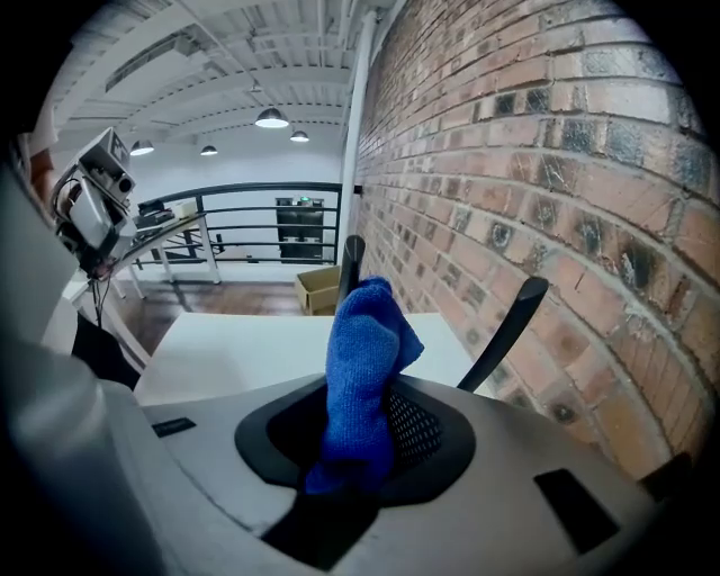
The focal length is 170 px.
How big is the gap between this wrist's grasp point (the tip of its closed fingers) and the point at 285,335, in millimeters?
224

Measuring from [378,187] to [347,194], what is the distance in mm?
431

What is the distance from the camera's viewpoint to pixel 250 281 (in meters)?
1.651

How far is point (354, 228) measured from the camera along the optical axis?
170.7 cm

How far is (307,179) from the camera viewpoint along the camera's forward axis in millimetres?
3695

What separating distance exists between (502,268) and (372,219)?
933 millimetres

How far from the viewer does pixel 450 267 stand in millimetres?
366

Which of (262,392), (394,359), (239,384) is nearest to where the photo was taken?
(262,392)

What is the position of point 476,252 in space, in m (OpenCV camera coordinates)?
(0.226, -0.068, 0.288)

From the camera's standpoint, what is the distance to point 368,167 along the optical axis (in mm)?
1194

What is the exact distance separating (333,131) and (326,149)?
527 millimetres

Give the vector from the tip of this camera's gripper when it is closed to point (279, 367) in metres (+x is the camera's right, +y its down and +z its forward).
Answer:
(-0.118, 0.071, 0.129)

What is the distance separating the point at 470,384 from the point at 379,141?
129.6 cm

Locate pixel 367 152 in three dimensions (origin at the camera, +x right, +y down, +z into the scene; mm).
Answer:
(63, -1163, 1231)

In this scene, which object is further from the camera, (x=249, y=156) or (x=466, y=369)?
(x=249, y=156)

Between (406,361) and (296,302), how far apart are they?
1.535 m

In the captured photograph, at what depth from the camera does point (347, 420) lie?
0.073 m

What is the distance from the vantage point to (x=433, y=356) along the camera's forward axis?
28.7cm

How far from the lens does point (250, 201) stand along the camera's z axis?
2399 mm

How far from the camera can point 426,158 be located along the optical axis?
427 mm

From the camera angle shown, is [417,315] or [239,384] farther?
[417,315]

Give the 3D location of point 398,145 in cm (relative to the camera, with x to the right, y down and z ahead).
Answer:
(17.5, -64.2, 62.5)

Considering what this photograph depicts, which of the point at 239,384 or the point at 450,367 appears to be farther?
the point at 450,367

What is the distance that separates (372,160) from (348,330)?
136.9 centimetres

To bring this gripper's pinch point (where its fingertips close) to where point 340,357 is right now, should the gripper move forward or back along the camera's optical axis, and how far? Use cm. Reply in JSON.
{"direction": "back", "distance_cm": 2.4}

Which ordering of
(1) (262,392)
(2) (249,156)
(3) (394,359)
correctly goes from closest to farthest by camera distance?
1. (1) (262,392)
2. (3) (394,359)
3. (2) (249,156)

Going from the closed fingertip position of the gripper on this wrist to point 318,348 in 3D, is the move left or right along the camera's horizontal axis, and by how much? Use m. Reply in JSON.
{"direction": "left", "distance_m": 0.063}
